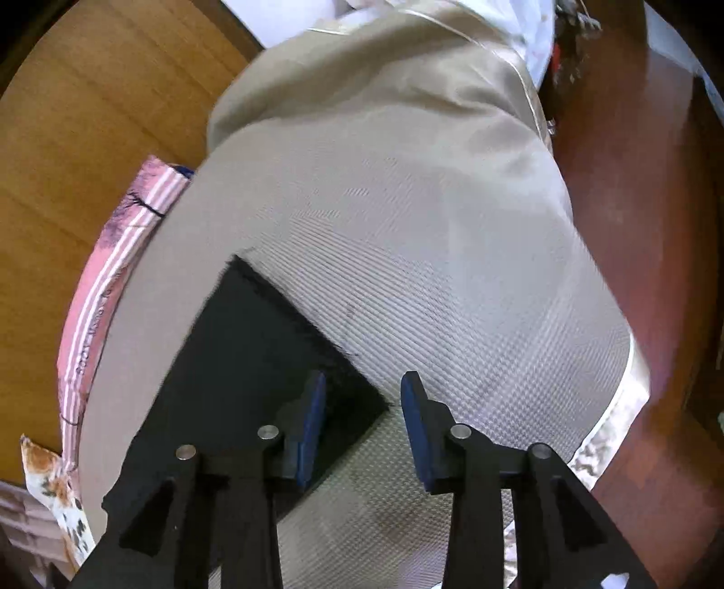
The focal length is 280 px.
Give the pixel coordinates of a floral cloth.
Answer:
(49, 480)

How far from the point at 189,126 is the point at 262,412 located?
62.1 cm

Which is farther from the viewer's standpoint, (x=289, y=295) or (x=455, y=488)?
(x=289, y=295)

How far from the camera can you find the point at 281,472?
0.066m

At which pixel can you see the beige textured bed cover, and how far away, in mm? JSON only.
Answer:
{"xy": [452, 271], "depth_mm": 140}

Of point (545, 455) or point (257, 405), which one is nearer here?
point (545, 455)

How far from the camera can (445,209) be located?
15.6 centimetres

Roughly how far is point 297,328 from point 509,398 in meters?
0.124

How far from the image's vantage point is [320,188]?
0.715 feet

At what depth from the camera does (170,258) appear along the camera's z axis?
0.322 m

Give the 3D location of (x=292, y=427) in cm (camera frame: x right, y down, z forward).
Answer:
(-2.2, 3.9, 8.3)

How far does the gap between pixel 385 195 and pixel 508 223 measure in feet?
0.279

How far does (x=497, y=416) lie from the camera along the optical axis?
10.6cm

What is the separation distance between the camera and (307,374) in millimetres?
151

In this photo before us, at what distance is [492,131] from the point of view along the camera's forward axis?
0.748 feet

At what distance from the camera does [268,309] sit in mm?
185

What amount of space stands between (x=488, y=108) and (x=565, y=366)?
0.306 meters

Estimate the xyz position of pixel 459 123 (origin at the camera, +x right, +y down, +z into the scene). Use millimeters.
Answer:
(110, -206, 247)

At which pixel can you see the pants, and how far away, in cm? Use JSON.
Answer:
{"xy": [254, 354], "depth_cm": 17.6}

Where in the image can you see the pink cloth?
(113, 281)

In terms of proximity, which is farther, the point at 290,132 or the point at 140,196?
the point at 140,196
